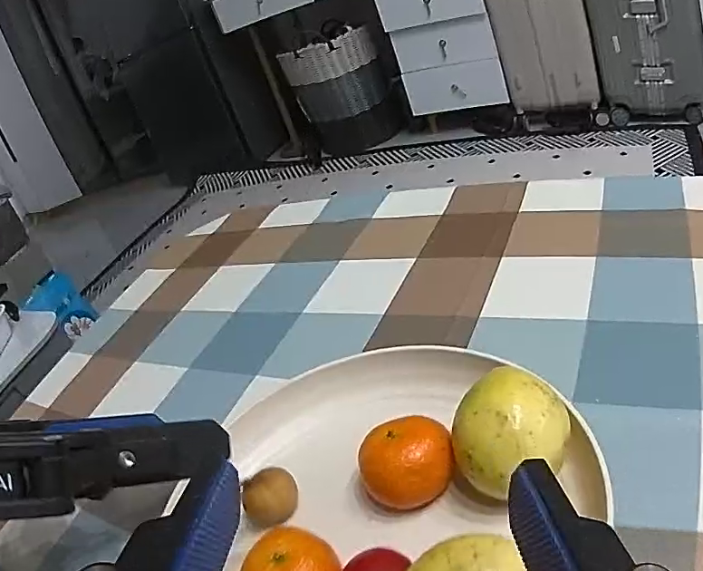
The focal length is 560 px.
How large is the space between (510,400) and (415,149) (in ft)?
5.641

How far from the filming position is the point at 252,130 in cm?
216.4

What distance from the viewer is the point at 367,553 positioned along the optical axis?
7.48 inches

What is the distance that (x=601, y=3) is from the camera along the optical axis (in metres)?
1.349

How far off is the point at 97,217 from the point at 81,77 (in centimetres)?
73.1

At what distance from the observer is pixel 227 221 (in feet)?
1.966

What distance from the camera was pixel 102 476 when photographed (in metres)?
0.145

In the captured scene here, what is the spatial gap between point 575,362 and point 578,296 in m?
0.057

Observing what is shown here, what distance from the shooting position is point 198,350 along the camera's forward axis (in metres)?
0.403

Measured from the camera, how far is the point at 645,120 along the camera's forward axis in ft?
4.908

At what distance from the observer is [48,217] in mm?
3098

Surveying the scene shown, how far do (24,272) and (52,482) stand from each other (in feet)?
6.032

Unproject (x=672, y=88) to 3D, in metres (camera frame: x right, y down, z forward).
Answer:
(0.938, -0.607, 1.380)

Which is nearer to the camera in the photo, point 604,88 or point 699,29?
point 699,29

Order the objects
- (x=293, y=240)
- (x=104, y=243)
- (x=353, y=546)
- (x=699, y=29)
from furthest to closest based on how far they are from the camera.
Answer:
(x=104, y=243), (x=699, y=29), (x=293, y=240), (x=353, y=546)

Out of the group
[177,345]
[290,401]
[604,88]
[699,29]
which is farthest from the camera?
[604,88]

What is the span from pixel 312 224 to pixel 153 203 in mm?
2085

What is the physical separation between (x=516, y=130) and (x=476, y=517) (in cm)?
168.2

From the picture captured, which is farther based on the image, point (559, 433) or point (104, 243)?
point (104, 243)

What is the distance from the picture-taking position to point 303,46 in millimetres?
2002

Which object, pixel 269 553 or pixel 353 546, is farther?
pixel 353 546

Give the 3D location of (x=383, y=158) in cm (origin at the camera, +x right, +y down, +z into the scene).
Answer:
(10.7, -43.5, 186.6)

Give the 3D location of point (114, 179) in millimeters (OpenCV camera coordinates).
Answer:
(-1255, -577, 2734)
